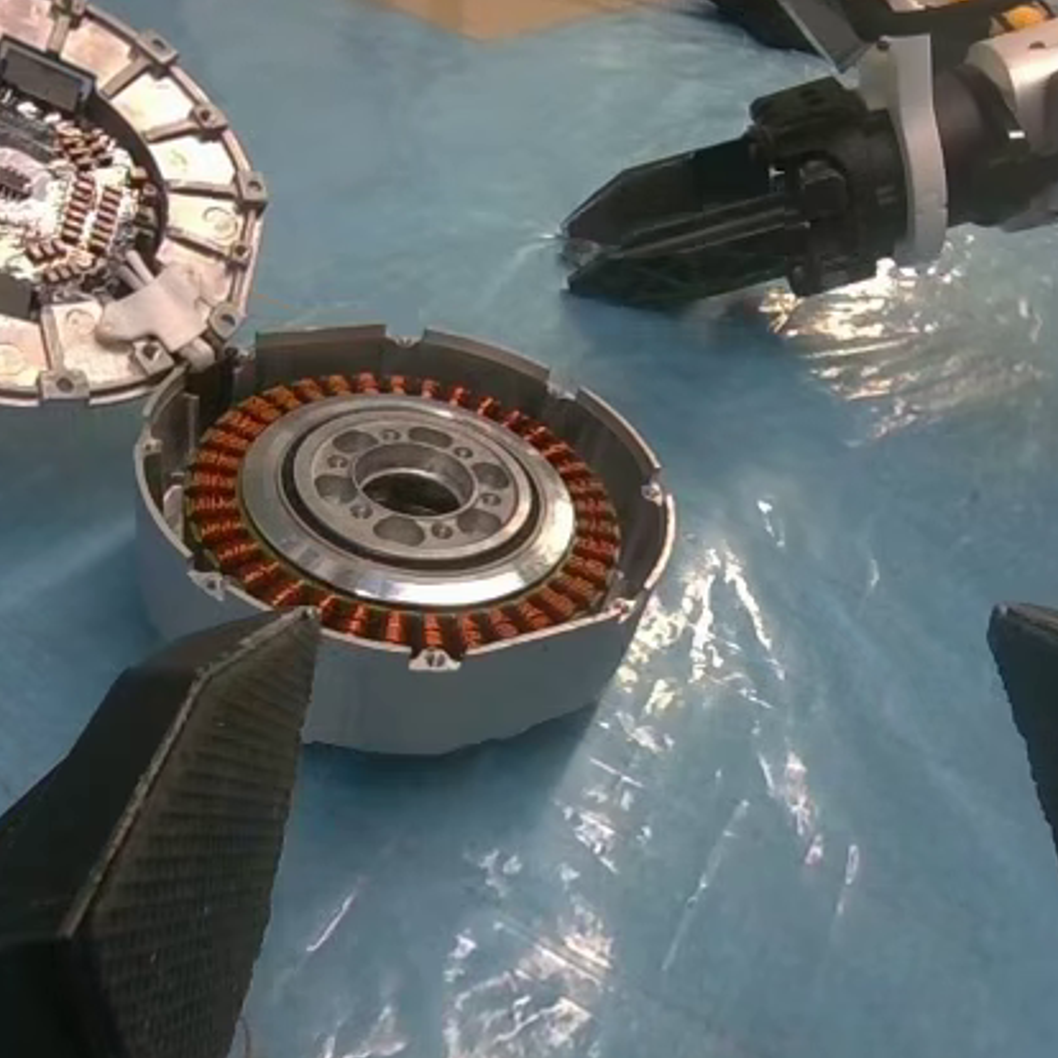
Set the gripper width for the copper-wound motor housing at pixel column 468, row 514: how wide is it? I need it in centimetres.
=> 9.4 centimeters.
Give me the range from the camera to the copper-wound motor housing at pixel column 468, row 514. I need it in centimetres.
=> 18.7 centimeters.
